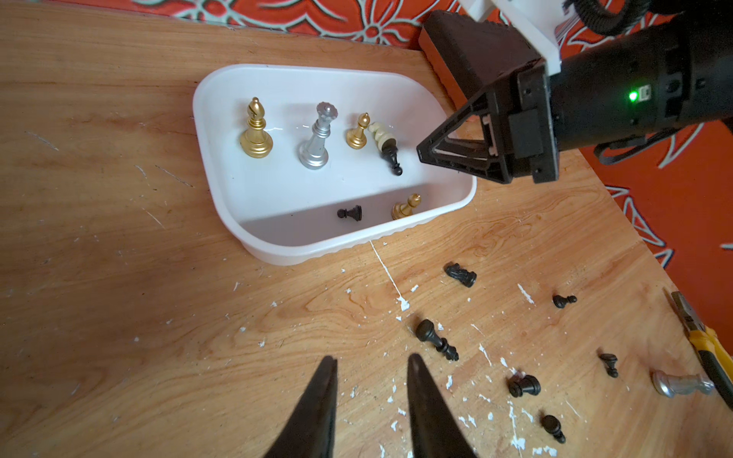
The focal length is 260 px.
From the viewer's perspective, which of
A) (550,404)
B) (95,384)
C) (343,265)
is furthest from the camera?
(550,404)

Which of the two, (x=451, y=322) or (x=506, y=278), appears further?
(x=506, y=278)

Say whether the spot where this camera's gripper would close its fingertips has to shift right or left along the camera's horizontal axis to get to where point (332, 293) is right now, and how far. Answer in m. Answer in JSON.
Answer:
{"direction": "left", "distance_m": 0.034}

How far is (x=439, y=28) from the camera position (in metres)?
0.426

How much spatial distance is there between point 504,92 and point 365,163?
6.54 inches

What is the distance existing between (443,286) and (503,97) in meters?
0.179

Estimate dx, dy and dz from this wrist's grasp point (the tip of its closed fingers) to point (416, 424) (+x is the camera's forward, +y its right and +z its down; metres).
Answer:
(-0.018, 0.014, 0.007)

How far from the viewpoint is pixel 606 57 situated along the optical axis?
149 millimetres

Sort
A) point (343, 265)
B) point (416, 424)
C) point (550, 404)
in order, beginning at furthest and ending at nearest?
point (550, 404) → point (343, 265) → point (416, 424)

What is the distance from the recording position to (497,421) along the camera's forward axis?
0.238m

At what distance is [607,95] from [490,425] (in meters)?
0.259

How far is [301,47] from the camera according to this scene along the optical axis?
1.140 feet

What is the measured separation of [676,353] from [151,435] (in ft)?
2.086

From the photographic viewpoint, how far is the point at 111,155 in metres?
0.208

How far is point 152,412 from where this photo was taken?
159 mm

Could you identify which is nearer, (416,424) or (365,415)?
(416,424)

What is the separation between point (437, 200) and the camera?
30.9 cm

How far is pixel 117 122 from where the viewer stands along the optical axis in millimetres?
220

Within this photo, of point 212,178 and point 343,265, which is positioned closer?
point 212,178

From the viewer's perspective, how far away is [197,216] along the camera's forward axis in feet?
0.701

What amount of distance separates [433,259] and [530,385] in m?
0.146

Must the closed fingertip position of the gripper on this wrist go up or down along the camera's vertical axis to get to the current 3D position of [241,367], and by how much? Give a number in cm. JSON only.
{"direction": "down", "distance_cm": 4.8}

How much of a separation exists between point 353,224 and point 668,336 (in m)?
0.520

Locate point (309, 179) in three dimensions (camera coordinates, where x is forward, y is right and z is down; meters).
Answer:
(0.266, -0.063, -0.041)

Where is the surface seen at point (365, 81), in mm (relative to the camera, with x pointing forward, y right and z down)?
(277, -6, -141)

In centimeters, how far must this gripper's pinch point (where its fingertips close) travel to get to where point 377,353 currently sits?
14.0

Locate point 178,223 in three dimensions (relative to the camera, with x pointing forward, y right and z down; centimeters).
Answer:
(20.6, -15.4, 0.2)
